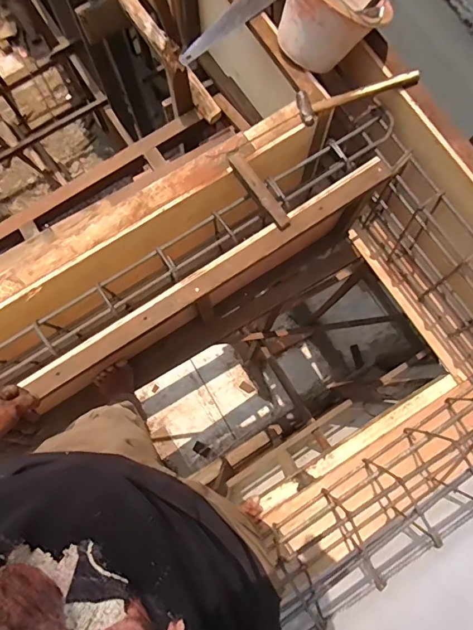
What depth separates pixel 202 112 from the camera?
1487mm

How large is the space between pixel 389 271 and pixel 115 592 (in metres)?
1.271

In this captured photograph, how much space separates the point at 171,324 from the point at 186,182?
0.438 m

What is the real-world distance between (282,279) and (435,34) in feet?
5.028

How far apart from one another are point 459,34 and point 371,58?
3.998 feet

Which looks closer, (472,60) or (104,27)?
(104,27)

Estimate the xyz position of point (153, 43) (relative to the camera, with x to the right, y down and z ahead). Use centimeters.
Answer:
(-29.4, -95.9, 155.7)

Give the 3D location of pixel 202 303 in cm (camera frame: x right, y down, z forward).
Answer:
(-9.8, -3.3, 128.8)

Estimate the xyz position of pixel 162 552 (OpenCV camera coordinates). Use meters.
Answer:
(-0.057, 0.182, 0.338)

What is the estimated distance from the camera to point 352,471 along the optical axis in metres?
1.256

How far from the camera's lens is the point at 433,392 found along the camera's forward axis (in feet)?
4.357

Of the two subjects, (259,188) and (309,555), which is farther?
(309,555)

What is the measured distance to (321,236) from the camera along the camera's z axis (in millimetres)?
1328

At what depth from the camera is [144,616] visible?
26.9 cm

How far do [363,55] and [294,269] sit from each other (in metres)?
0.582

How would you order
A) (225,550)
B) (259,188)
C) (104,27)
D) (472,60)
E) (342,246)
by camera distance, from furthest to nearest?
(472,60) → (104,27) → (342,246) → (259,188) → (225,550)

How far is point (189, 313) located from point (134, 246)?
30.1cm

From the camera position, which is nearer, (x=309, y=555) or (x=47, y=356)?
(x=47, y=356)

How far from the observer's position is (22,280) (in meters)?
0.963

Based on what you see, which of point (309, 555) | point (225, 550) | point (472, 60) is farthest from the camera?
point (472, 60)

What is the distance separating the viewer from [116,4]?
1.580m

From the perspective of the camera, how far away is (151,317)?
948 millimetres

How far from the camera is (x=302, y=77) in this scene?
1.066 meters
